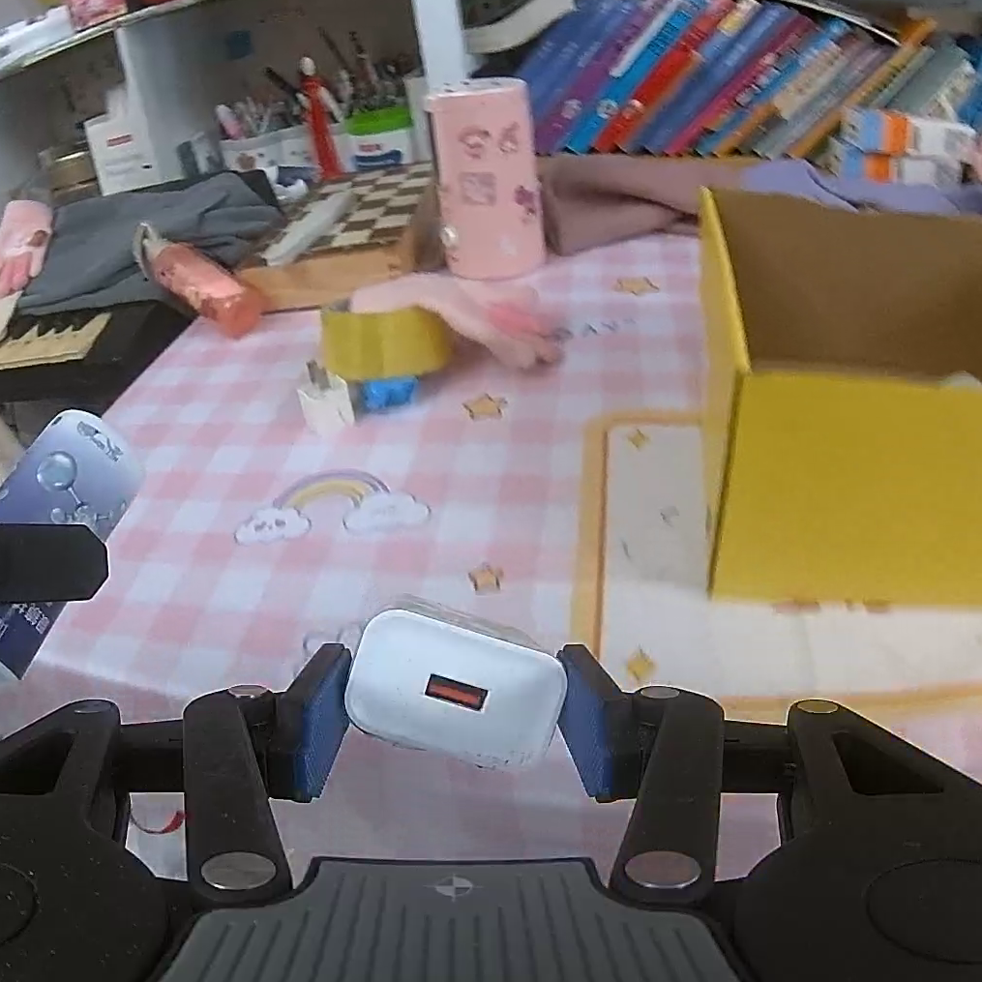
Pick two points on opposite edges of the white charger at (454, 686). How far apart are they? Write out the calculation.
Real size ≈ 3.9 cm
Opposite edges: (354, 655), (557, 719)
Apparent size = √((557 - 354)² + (719 - 655)²) = 213 px
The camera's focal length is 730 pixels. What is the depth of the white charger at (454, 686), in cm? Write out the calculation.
Distance from the camera = focal length · real size / apparent size = 730 · 3.9 / 213 = 13.4 cm
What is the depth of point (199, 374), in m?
0.532
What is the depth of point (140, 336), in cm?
59.2
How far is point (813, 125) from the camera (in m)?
0.643
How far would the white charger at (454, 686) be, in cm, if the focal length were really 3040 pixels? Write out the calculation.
Distance from the camera = focal length · real size / apparent size = 3040 · 3.9 / 213 = 55.7 cm
